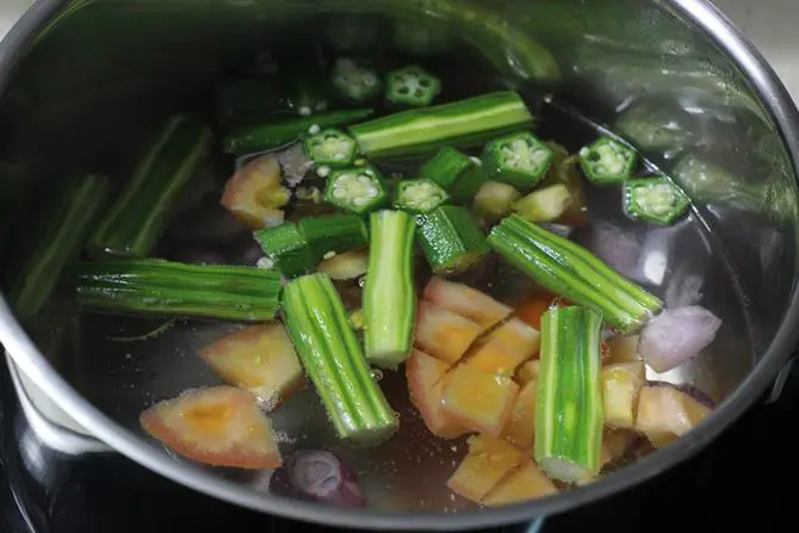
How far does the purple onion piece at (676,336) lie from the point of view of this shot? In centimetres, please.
50.0 centimetres.

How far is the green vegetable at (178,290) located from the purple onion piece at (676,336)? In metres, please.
0.150 metres.

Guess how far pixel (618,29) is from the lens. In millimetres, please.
521 millimetres.

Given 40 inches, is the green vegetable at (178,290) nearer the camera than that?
Yes.

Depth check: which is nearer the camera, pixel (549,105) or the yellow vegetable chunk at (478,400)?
The yellow vegetable chunk at (478,400).

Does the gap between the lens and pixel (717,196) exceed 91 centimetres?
No.

